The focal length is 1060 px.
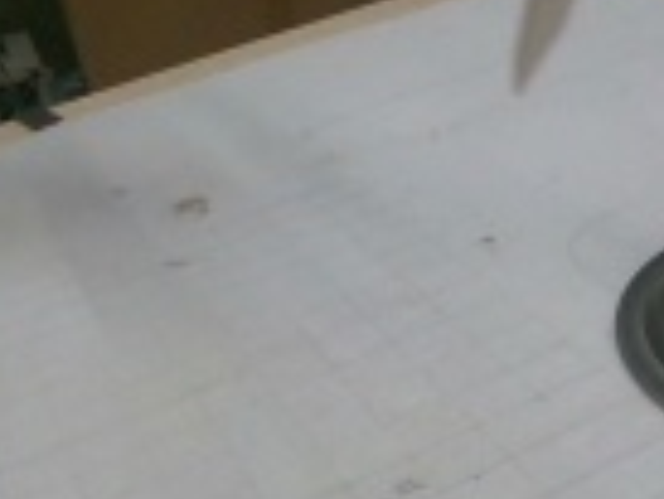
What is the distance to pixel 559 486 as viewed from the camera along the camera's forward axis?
30.0cm

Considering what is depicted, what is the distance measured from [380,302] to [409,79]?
0.785 ft

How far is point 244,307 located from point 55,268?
0.111 meters

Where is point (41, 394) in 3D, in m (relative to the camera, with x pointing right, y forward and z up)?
(-0.109, 0.395, -0.055)

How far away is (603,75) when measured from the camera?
563 mm

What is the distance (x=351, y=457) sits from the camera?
33.0 cm

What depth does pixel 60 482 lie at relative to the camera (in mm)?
347

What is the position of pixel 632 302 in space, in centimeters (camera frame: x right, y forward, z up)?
(10.6, 36.8, -1.9)

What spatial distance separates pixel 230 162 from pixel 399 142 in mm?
90

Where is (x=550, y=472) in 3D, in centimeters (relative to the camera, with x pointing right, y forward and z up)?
(6.4, 30.7, -6.6)

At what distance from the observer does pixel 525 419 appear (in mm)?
331

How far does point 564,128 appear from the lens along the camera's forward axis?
0.512 meters

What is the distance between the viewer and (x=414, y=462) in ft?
1.058

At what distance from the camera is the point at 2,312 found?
0.457m

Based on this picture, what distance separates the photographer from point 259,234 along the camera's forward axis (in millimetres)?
475
